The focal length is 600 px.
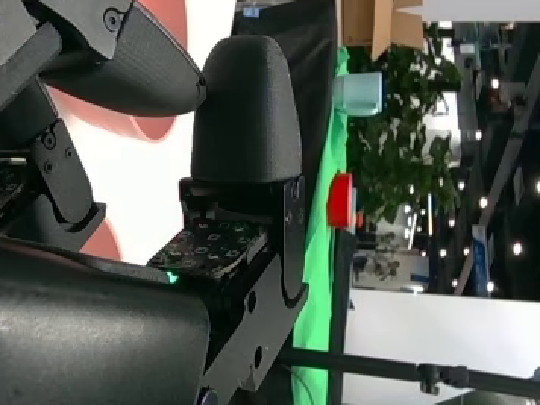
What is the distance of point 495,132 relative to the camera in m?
4.865

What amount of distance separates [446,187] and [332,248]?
132.54 inches

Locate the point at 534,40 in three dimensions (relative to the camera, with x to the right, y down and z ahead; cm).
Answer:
(197.3, -121.7, 453.9)

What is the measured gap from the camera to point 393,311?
6.265 feet

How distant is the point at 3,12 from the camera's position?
0.079 m

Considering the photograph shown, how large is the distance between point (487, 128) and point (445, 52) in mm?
775

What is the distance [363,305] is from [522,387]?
112.1 centimetres

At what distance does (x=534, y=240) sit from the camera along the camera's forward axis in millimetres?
5007

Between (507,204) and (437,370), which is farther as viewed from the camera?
(507,204)

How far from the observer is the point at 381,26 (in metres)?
2.209

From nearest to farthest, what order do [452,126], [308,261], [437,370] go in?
[437,370], [308,261], [452,126]

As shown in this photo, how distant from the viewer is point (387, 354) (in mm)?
1855

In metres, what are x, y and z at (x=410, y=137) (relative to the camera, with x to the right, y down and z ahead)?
(0.924, -0.437, 4.033)

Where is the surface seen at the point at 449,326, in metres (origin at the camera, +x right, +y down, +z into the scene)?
(0.540, 0.373, 1.879)

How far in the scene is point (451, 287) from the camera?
498.5 cm

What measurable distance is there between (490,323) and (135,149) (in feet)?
5.474

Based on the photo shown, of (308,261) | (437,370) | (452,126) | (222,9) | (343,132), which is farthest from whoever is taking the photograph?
(452,126)

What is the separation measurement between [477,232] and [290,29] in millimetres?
4261

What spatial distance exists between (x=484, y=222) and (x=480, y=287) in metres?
0.550

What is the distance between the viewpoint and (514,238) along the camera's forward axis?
503.0 centimetres

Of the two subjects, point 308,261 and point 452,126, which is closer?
point 308,261

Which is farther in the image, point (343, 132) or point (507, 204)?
point (507, 204)

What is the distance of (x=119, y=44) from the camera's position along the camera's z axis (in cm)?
9.9
